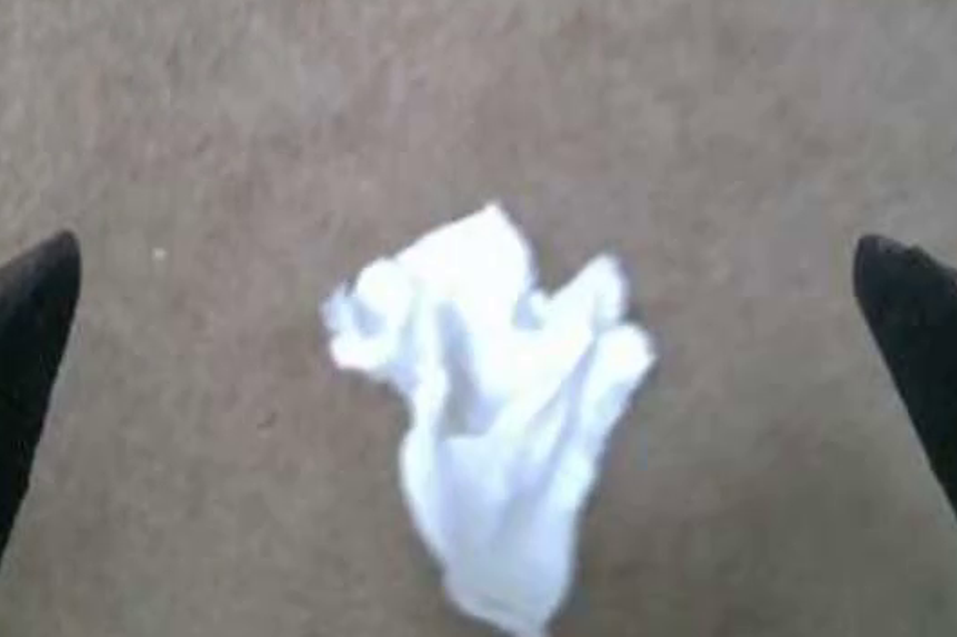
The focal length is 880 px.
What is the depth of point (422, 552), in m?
0.244
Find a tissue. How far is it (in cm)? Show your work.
Position in the image: (494, 417)
Endpoints: (400, 478), (655, 354)
Apparent span = √((655 − 400)² + (478 − 354)²) = 284 px
Physical span ≈ 8.0 cm
Depth = focal length × physical span ÷ apparent span = 880 × 8.0 ÷ 284 = 24.8 cm
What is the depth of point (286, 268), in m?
0.276
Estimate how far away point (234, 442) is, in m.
0.257
